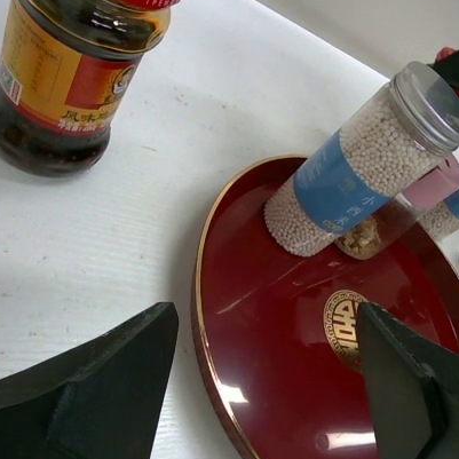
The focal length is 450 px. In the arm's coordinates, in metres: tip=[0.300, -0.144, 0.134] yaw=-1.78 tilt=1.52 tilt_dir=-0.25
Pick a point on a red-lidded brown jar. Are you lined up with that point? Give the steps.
Red-lidded brown jar: pixel (77, 39)
Where the gripper would land if lowered vertically: (132, 406)
Error right in the image ≈ -0.086 m
Error up in the image ≈ 0.111 m
Image right, in the arm's axes = (cos(yaw), sin(yaw)) = (cos(-1.78), sin(-1.78)) = (-0.208, -0.978)
Image up, in the arm's axes = (-sin(yaw), cos(yaw)) = (0.978, -0.208)
Move = error right × image right + error up × image up = -0.086 × (-0.208, -0.978) + 0.111 × (0.978, -0.208) = (0.126, 0.061) m
Target = tip + move = (0.300, -0.144) + (0.126, 0.061) = (0.426, -0.083) m
Length of the move = √(0.126² + 0.061²) = 0.140 m
Lined up (within 0.02 m)? 0.140 ≥ 0.02, so no
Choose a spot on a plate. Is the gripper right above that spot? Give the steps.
Plate: pixel (272, 310)
Where the gripper would land if lowered vertically: (132, 406)
Error right in the image ≈ 0.083 m
Error up in the image ≈ 0.081 m
Image right, in the arm's axes = (cos(yaw), sin(yaw)) = (cos(-1.78), sin(-1.78)) = (-0.208, -0.978)
Image up, in the arm's axes = (-sin(yaw), cos(yaw)) = (0.978, -0.208)
Move = error right × image right + error up × image up = 0.083 × (-0.208, -0.978) + 0.081 × (0.978, -0.208) = (0.062, -0.098) m
Target = tip + move = (0.300, -0.144) + (0.062, -0.098) = (0.362, -0.242) m
Length of the move = √(0.062² + (-0.098)²) = 0.116 m
Lined up (within 0.02 m)? 0.116 ≥ 0.02, so no
